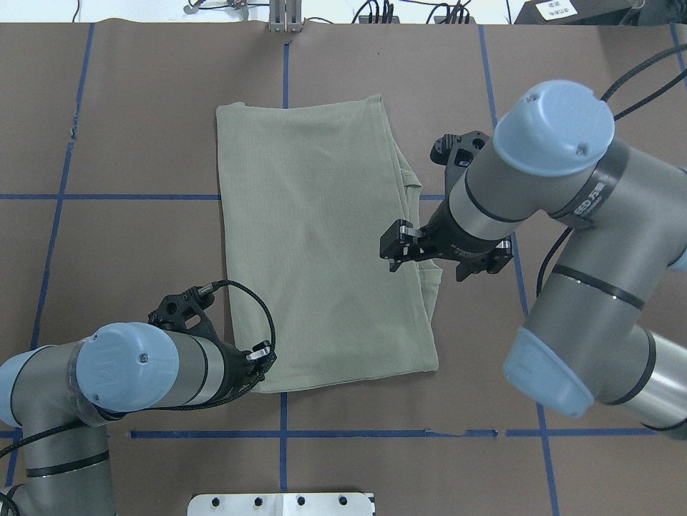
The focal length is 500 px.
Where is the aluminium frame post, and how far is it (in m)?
(285, 16), 0.991 m
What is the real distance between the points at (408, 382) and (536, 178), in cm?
46.6
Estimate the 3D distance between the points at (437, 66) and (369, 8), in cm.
26.3
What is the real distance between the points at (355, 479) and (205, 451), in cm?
22.7
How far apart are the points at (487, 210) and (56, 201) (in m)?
0.745
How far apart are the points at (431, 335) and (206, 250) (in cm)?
40.1
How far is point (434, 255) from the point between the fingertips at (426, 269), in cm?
8.9
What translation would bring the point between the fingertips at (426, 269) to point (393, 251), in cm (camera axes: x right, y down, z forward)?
-5.8, -2.4, -6.9
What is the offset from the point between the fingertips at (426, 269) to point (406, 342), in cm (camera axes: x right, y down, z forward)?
-0.2, 11.8, 11.3
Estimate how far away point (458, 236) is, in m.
0.518
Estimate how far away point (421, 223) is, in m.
0.885
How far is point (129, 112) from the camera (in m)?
0.963
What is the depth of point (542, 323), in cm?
42.2
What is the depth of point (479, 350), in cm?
80.3
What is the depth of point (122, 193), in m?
0.898
